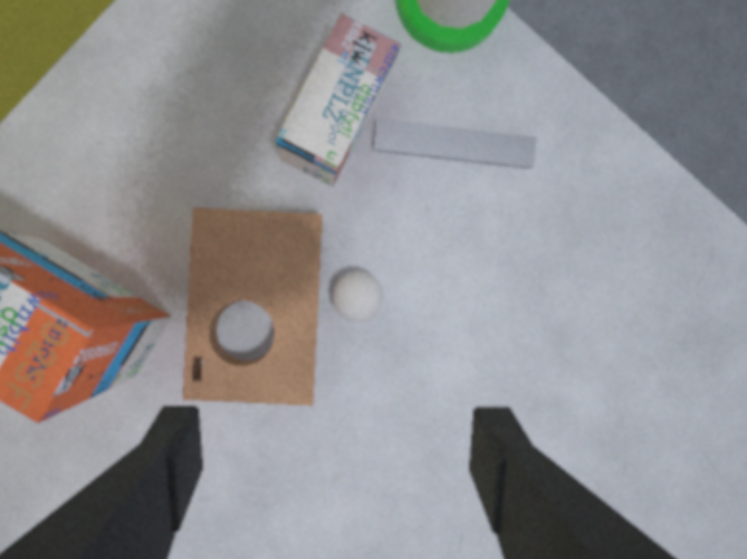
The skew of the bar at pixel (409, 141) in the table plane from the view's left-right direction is 6 degrees.
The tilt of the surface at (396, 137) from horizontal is 0 degrees.
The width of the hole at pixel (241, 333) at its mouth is 4.9 centimeters.
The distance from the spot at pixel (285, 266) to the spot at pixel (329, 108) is 11.7 centimeters.
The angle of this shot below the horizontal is 84 degrees.
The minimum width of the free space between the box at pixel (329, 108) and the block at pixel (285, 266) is 2.8 centimeters.
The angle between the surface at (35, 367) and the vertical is 90 degrees.
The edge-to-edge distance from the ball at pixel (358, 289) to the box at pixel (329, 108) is 7.1 centimeters.
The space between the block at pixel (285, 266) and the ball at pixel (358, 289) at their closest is 1.1 centimeters.
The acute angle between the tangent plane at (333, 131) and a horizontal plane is 0 degrees.
